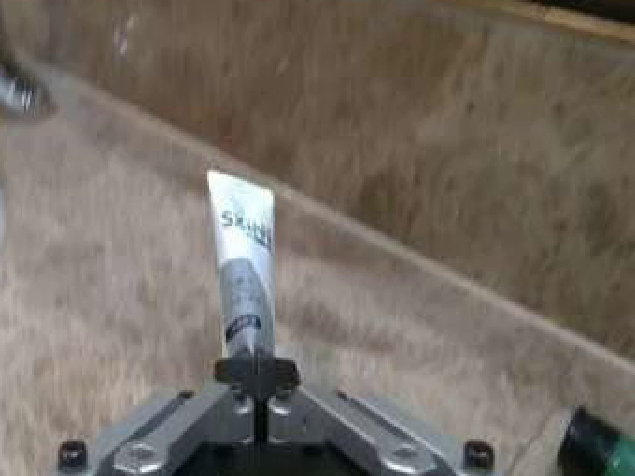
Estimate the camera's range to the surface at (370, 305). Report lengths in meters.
0.364 meters
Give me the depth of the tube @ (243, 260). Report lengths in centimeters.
25.3 centimeters
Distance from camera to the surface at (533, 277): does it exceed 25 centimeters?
Yes
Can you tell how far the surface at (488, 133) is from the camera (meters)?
0.349 meters
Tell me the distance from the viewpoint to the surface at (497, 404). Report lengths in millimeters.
317 millimeters
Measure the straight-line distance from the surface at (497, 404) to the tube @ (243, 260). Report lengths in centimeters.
14.3 centimeters
